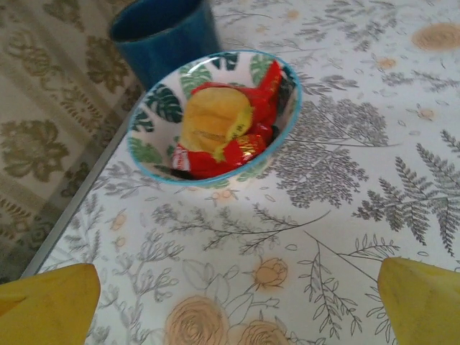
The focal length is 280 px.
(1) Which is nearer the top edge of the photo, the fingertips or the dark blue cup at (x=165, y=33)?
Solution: The dark blue cup at (x=165, y=33) is closer to the top edge than the fingertips.
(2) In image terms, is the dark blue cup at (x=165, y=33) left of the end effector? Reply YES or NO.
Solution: YES
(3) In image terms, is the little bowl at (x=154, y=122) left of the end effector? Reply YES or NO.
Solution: YES
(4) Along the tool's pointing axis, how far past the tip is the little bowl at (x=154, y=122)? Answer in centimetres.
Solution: It's 14.2 cm.
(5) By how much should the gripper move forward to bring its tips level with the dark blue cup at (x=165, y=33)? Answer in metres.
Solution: Estimated 0.159 m.
